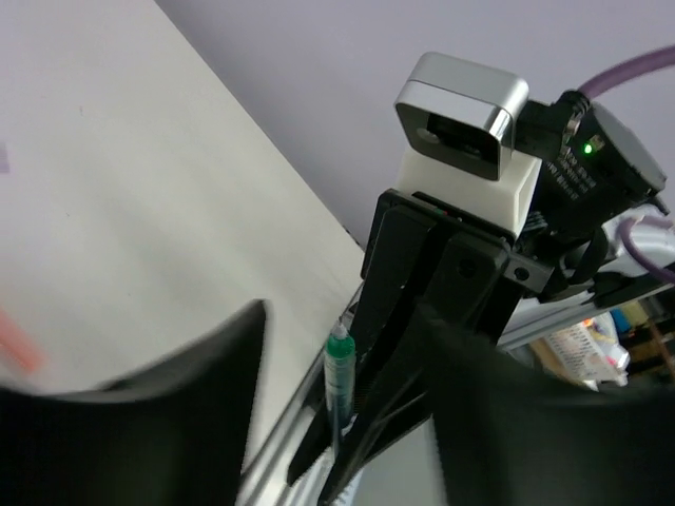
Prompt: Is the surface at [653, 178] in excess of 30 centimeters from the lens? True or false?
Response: false

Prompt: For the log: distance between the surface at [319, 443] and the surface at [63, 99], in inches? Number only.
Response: 19.9

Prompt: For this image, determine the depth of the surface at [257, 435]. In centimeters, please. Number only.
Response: 44.3

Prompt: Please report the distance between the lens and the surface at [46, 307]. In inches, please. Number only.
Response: 14.1

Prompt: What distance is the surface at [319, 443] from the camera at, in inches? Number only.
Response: 6.6

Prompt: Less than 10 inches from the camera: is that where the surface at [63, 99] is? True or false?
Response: false

